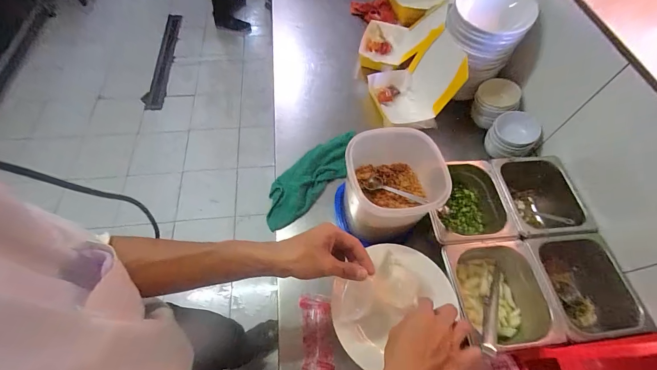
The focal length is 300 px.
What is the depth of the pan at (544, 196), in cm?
63.8
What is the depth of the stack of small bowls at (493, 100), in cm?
75.4
